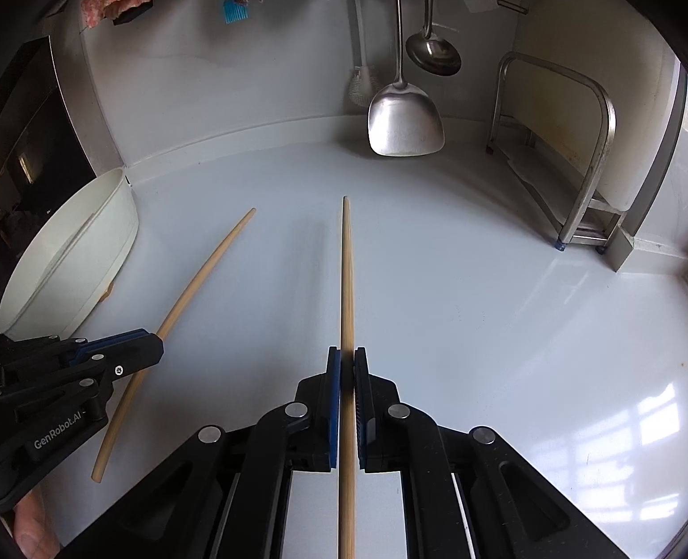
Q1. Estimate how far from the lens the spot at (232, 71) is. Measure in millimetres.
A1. 291 millimetres

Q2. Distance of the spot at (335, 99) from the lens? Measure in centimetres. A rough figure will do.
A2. 34 centimetres

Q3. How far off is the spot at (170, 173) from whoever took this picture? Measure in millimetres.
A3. 395 millimetres

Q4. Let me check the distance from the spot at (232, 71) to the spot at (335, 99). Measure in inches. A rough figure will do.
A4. 6 inches

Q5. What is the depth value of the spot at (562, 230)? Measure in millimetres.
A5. 194 millimetres

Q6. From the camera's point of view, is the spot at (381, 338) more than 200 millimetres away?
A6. No

